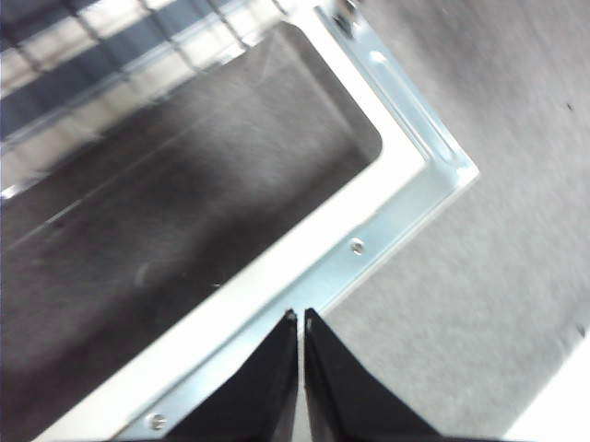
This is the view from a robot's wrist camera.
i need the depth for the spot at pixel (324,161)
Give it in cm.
25.9 cm.
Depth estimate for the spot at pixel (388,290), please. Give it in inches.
10.2 in.
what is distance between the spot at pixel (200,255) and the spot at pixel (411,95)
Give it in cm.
14.6 cm.
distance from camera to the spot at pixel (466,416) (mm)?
260 mm.
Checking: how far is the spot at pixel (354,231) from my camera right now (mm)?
213 mm.
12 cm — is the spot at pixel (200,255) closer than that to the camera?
No.
